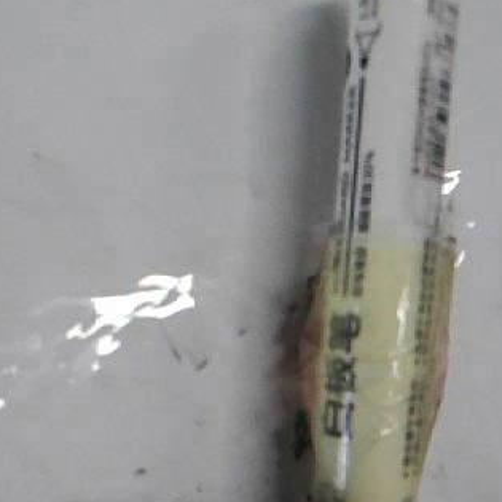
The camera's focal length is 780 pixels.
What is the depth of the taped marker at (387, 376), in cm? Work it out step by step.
Actual size ≈ 2.2 cm
Edge pixels: (302, 368), (443, 382)
Apparent size = sqrt((443 - 302)^2 + (382 - 368)^2) = 142 px
Distance from the camera = focal length * actual size / apparent size = 780 * 2.2 / 142 = 12.1 cm
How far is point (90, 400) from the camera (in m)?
0.118
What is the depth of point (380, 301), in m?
0.112
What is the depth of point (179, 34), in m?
0.121
